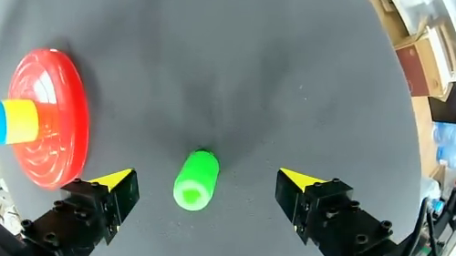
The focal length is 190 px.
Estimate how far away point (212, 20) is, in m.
0.156
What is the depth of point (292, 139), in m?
0.152
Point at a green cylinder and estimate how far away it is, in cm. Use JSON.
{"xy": [194, 180], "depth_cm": 10.8}
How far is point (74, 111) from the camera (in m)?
0.154
